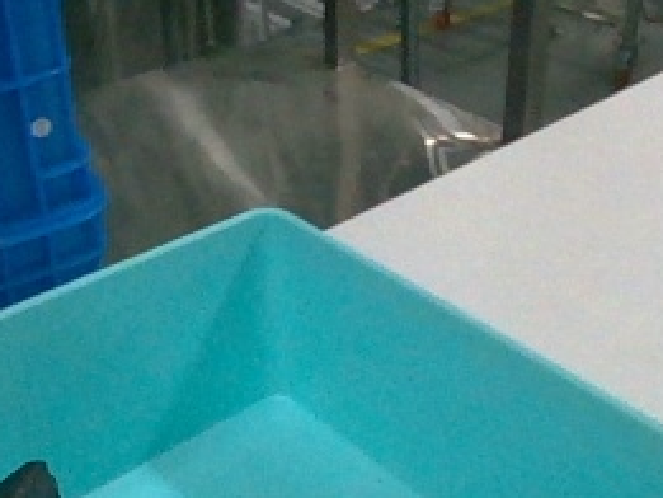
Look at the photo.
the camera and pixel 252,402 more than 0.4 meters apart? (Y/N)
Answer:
Y
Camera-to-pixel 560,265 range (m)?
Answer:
roughly 0.620 meters
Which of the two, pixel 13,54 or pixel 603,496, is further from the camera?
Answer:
pixel 13,54
